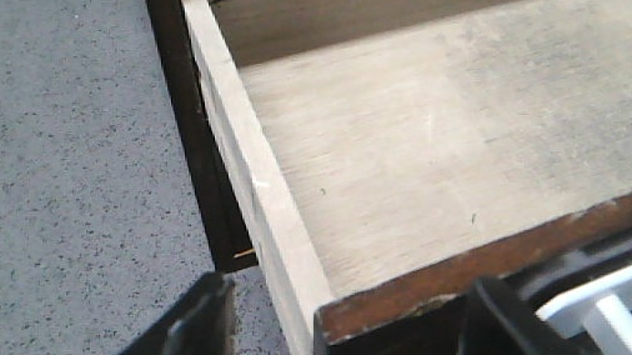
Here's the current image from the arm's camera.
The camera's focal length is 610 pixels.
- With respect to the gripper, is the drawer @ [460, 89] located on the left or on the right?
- Right.
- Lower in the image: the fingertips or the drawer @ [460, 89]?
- The fingertips.
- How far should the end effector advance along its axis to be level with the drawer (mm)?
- 193 millimeters.
